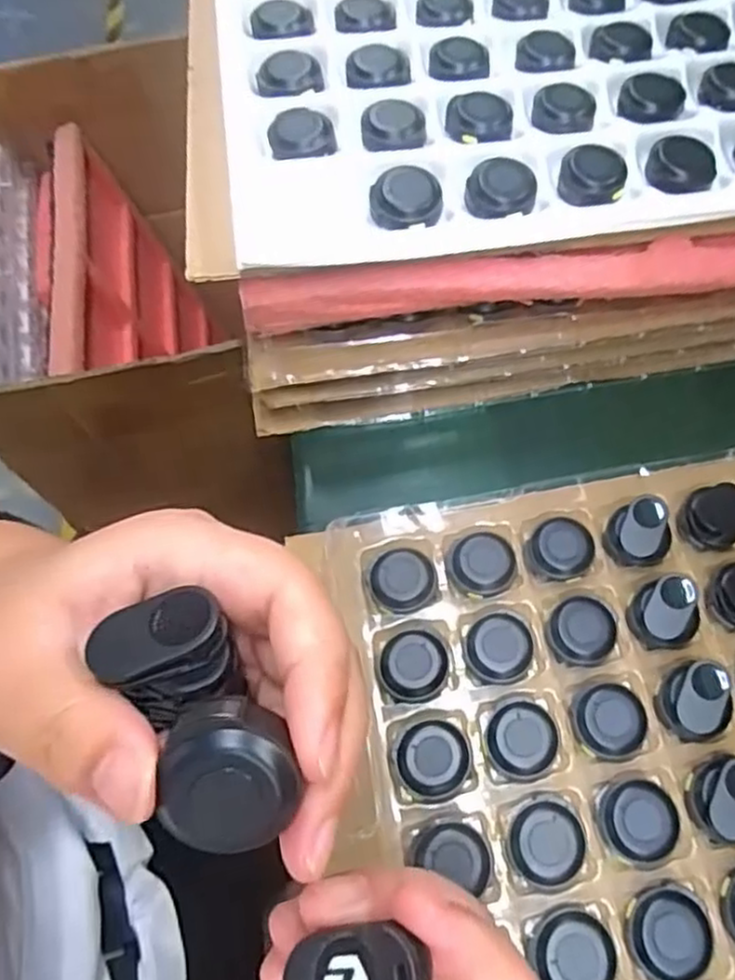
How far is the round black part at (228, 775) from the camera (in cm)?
14.9
